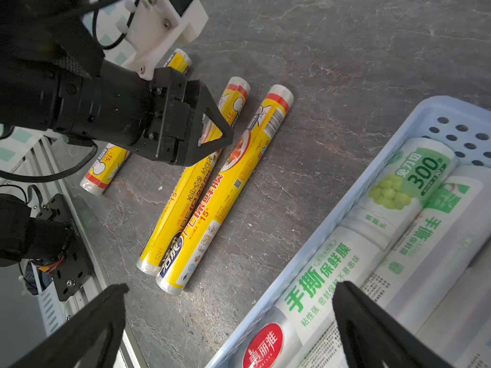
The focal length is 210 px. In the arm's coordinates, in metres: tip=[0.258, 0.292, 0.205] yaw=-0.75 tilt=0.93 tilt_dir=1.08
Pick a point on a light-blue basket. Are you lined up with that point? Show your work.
Light-blue basket: at (452, 123)
Spot straight below the gripper: (269, 292)
Error right in the picture ≈ 0.177 m
Error up in the picture ≈ 0.132 m
Picture right, in the arm's axes = (cos(yaw), sin(yaw)) = (cos(-0.75), sin(-0.75)) = (0.732, -0.682)
Picture up, in the arm's axes = (-sin(yaw), cos(yaw)) = (0.682, 0.732)
Move = error right × picture right + error up × picture up = 0.177 × (0.732, -0.682) + 0.132 × (0.682, 0.732) = (0.220, -0.024) m
Target = tip + move = (0.258, 0.292) + (0.220, -0.024) = (0.478, 0.268) m
Distance to move = √(0.220² + (-0.024)²) = 0.221 m
Lined up (within 0.02 m)? 0.221 ≥ 0.02, so no
